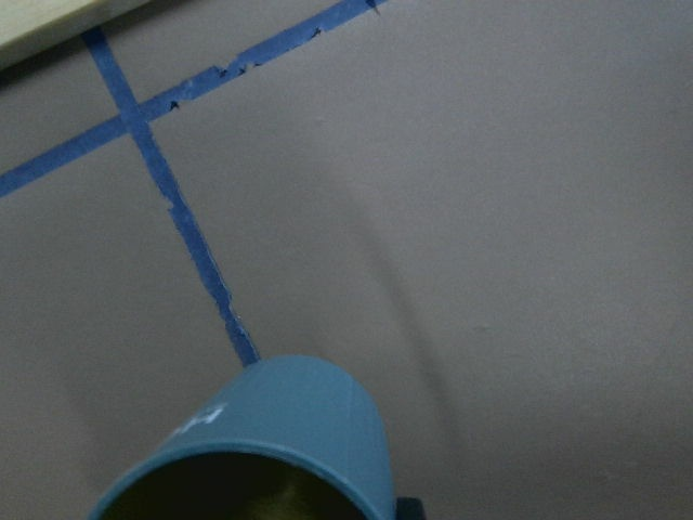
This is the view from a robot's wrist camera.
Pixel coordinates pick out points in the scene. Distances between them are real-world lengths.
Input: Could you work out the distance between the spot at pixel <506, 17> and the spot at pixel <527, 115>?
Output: Approximately 46 mm
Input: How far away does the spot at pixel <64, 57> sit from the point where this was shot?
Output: Approximately 240 mm
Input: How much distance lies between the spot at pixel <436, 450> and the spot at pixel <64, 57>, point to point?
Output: Approximately 259 mm
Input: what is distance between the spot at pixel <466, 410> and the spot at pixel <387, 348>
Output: Approximately 48 mm
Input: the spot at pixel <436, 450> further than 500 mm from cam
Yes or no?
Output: No
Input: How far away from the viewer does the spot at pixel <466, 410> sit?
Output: Approximately 238 mm
